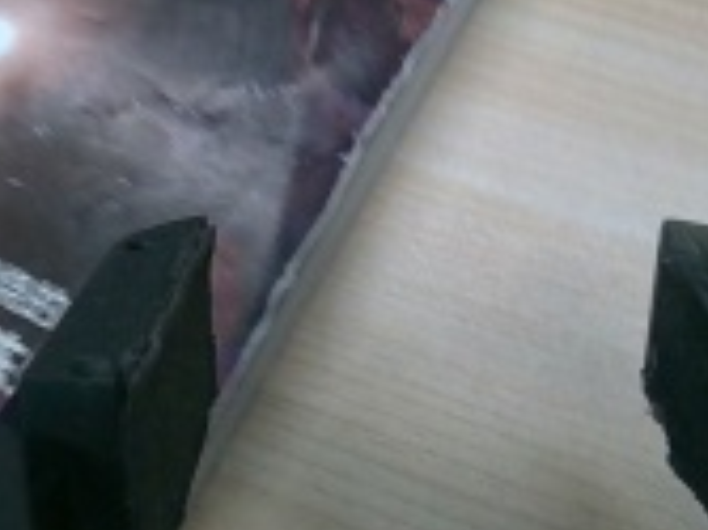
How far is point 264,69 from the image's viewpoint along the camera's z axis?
14.7cm

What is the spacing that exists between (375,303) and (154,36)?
0.06 m

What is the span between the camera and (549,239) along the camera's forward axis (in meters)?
0.14

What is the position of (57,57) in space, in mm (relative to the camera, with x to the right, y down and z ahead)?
(-49, -34, 150)

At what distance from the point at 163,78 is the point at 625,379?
84mm

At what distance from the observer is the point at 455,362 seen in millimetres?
126

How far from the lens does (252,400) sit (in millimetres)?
126

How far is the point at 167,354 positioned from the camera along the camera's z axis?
0.257 feet

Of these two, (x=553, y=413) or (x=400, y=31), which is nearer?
(x=553, y=413)

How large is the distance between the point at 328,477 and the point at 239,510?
12 millimetres

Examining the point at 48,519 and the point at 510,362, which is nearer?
the point at 48,519

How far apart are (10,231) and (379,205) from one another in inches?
2.16

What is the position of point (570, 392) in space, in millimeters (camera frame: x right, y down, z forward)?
(29, 17, 124)

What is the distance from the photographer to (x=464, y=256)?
0.13 m

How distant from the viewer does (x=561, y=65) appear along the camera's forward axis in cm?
14.9

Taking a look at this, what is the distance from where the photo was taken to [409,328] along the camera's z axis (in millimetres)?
129

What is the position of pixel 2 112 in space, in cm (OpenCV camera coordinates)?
(-5.6, -2.4, 14.6)

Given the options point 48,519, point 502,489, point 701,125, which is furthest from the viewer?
point 701,125

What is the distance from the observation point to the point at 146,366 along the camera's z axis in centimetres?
7.3

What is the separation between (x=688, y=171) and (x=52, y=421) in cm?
10.3

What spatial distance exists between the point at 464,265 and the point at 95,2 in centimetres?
7.8

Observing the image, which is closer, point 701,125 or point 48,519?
point 48,519

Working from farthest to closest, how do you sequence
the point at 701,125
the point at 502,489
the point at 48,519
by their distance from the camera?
the point at 701,125
the point at 502,489
the point at 48,519
